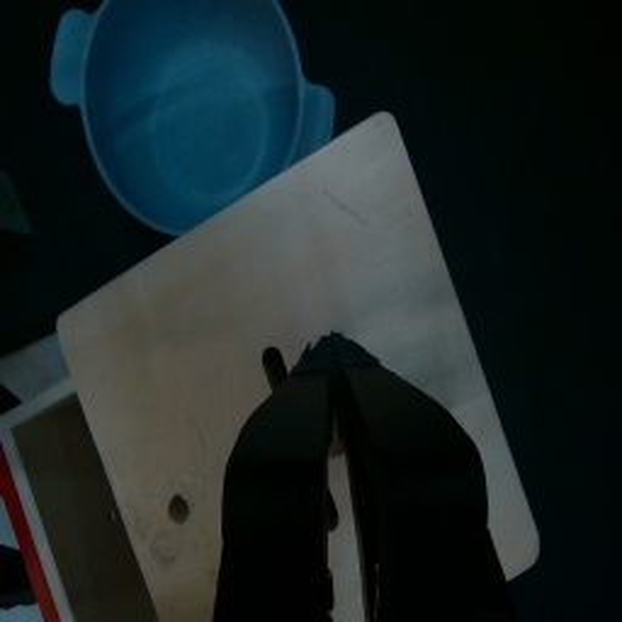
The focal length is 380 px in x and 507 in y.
Let me check the distance from the spot at pixel column 241, row 382 to the spot at pixel column 146, row 421. Give it in cm.
Answer: 4.2 cm
Given the spot at pixel column 246, row 389 and the blue-grey two-handled bowl at pixel column 181, row 110, return the one farther from the camera.
Answer: The blue-grey two-handled bowl at pixel column 181, row 110
Estimate the true distance between the spot at pixel column 246, row 389 and the blue-grey two-handled bowl at pixel column 181, row 110. Give it in cm.
Answer: 17.2 cm
At what distance from the camera does the spot at pixel column 146, row 421 appear? Give it in cm.
Answer: 16.0 cm
is the camera less than 9.2 cm away from the spot at pixel column 416, row 368
Answer: No
does the camera sit more than 7.6 cm from the spot at pixel column 241, row 382
Answer: Yes
how far away is the pale wooden box at pixel column 365, row 268 from the camera in this shot
Give it in cm.
Answer: 16.2 cm
Give me the depth of the spot at pixel column 423, row 251. Give it in cm.
Answer: 16.3 cm
